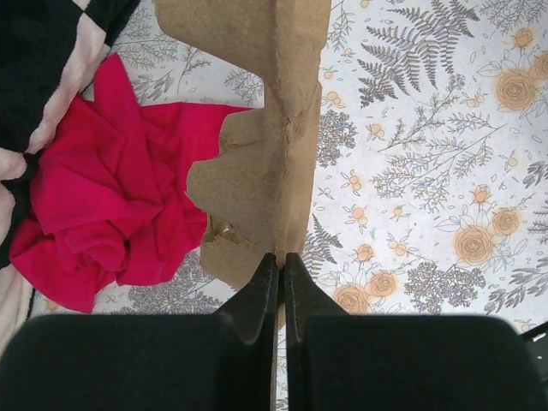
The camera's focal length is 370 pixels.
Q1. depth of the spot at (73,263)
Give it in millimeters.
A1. about 364 mm

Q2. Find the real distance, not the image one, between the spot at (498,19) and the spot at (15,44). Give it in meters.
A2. about 0.46 m

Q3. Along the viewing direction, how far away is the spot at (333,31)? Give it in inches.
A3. about 16 in

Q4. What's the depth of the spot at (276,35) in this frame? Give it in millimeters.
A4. about 113 mm

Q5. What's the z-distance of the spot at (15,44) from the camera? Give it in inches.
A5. about 12 in

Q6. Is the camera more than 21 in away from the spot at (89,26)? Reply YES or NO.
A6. NO

